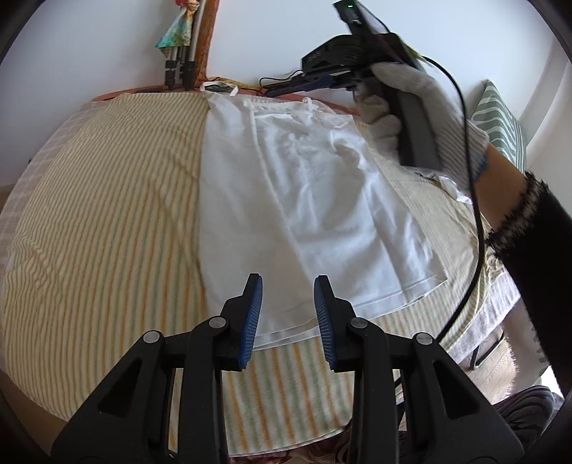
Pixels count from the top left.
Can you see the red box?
no
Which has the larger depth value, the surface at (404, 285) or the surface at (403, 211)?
the surface at (403, 211)
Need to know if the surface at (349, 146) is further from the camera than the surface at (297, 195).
yes
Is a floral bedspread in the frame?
no
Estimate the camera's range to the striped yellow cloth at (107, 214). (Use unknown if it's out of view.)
around 17.2 centimeters
